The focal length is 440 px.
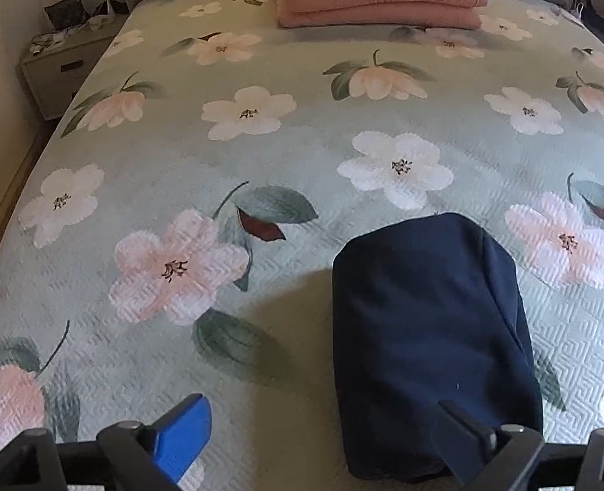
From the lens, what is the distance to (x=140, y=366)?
0.535m

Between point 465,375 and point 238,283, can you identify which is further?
point 238,283

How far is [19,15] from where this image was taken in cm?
146.9

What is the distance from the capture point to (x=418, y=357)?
1.418 feet

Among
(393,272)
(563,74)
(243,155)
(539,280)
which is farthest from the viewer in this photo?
(563,74)

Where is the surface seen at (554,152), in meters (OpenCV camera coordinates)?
(0.528, -0.212, 0.799)

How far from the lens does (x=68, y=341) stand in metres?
0.564

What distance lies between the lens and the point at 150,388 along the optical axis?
20.29 inches

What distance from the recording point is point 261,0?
1342 millimetres

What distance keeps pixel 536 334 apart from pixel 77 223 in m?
0.771

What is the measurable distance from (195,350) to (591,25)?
2.201 meters

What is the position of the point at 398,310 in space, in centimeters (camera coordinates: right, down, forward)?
(10.6, 7.1, 46.6)

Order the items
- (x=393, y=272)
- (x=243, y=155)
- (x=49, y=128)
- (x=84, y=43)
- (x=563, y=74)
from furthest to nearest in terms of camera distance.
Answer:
(x=49, y=128) → (x=84, y=43) → (x=563, y=74) → (x=243, y=155) → (x=393, y=272)

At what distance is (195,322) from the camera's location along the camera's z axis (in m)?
0.573

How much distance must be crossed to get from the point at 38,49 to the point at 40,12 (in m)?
0.312

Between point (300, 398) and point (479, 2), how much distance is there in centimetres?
124.2

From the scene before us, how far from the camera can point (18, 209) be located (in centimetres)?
76.0

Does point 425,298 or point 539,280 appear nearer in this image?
point 425,298

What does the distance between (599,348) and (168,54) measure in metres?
1.214

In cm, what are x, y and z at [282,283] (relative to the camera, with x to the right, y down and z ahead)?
(-2.7, 5.2, 60.7)

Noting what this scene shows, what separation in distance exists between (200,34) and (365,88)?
58.3 cm

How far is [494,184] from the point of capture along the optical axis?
729mm
